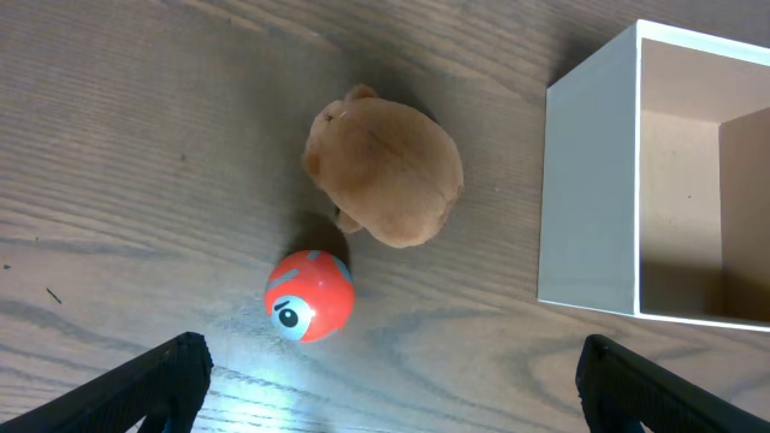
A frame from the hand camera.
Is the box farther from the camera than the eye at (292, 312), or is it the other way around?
the box
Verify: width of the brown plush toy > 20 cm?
no
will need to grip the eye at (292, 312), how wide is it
about 2.5 cm
